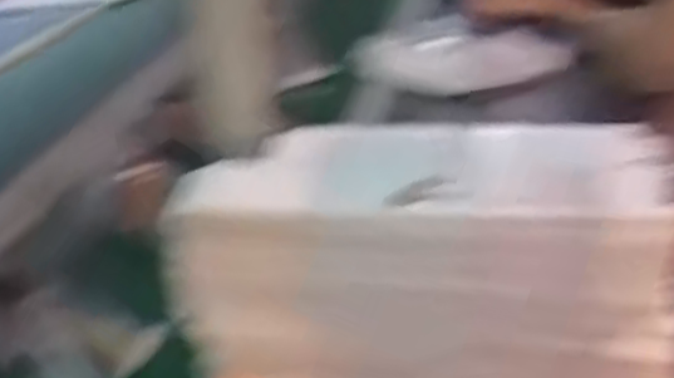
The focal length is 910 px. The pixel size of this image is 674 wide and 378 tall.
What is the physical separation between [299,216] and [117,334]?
32.3 cm

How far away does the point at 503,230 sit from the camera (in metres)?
0.487

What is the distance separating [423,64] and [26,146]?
63.4 cm

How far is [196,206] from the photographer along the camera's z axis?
0.506 metres

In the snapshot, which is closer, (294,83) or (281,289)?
(281,289)

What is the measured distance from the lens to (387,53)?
1470 millimetres

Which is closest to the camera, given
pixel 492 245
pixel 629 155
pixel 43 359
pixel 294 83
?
pixel 492 245

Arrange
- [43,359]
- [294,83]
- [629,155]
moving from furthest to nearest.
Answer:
1. [294,83]
2. [43,359]
3. [629,155]

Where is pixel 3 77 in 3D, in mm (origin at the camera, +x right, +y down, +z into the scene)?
(-477, -161, 1275)

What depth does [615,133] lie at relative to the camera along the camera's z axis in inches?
21.80

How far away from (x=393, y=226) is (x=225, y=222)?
9.4 centimetres

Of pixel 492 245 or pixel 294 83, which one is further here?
pixel 294 83

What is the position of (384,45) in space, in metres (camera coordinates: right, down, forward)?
(0.073, -0.223, 1.441)

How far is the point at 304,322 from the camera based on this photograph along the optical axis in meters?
0.538

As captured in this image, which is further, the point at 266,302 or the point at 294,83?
the point at 294,83

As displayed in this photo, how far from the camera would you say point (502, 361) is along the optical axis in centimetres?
52.9

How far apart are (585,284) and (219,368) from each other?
22.5 cm

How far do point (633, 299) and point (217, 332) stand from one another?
23.7cm

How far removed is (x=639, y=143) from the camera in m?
0.545

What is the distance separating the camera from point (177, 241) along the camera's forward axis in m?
0.522

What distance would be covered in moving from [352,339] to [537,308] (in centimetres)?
11.0

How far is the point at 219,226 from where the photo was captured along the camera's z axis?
0.509m

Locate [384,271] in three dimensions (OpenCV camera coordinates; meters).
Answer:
(0.026, 0.046, 0.507)
